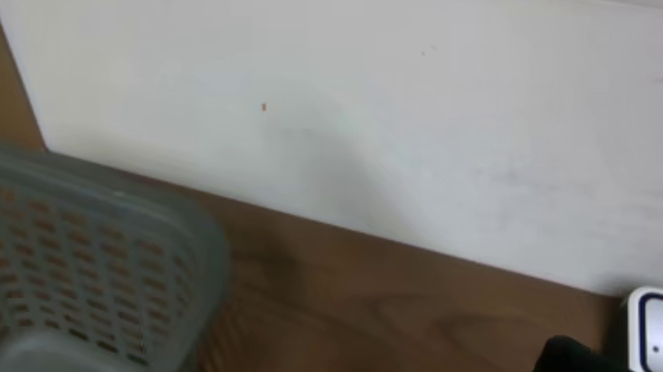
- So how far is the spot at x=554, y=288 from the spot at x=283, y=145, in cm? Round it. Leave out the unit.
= 37
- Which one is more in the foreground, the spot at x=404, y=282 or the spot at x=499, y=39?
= spot at x=499, y=39
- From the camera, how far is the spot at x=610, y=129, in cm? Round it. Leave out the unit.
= 57
